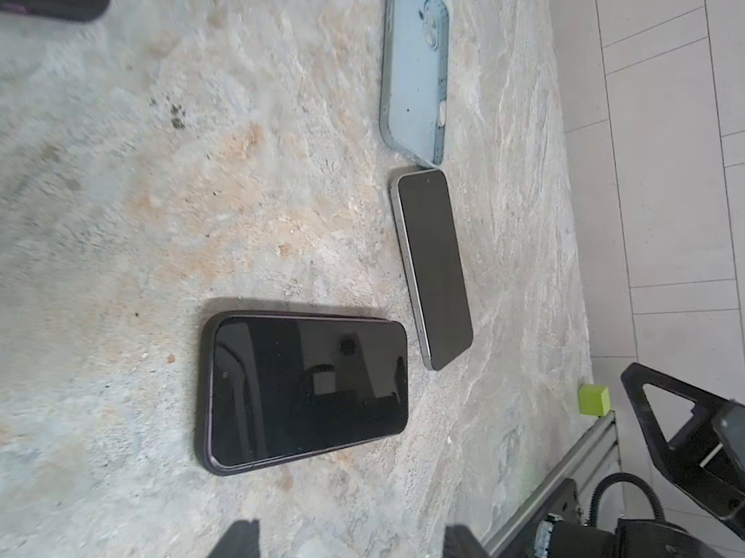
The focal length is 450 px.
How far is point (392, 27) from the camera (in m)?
0.350
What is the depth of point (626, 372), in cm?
31.7
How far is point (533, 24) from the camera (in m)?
0.593
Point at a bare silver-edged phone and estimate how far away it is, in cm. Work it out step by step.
Pixel: (433, 269)
Opposite edges: (415, 169), (449, 363)
Size in pixels = sqrt((449 - 415)**2 + (363 - 169)**2) = 197 px
True size ~ 14.8 cm
Depth = focal length * true size / size in pixels = 450 * 14.8 / 197 = 33.8 cm
